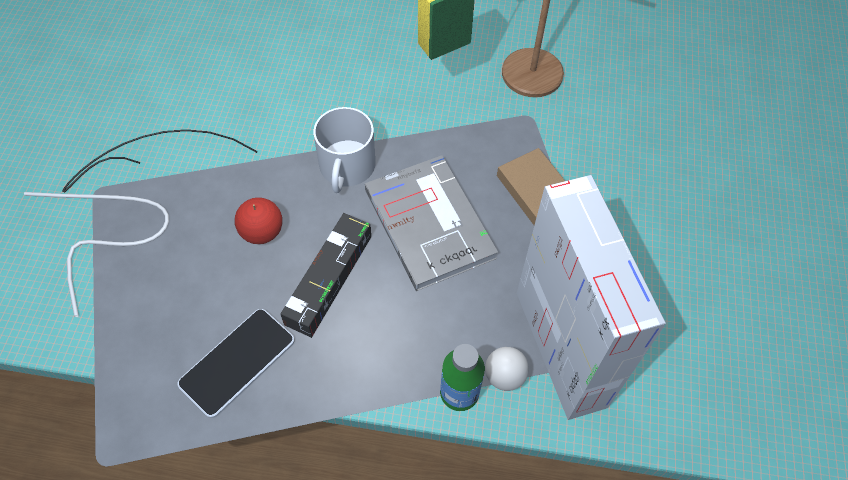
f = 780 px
Compute the depth of the box at (528, 180) in camera coordinates. I need it in meters.
=> Roughly 1.166m
Compute the depth of the phone at (235, 363) in camera coordinates. I need it in meters.
=> Roughly 1.030m
Compute the depth of the bottle at (462, 378) in camera coordinates. I need it in meters.
=> Roughly 0.926m
Compute the depth of the point at (352, 125) in camera coordinates. I need it in meters.
=> Roughly 1.191m
Compute the depth of the point at (250, 438) in camera coordinates. I need it in meters.
=> Roughly 1.611m
Compute the depth of the book at (430, 222) in camera coordinates. I need it in meters.
=> Roughly 1.132m
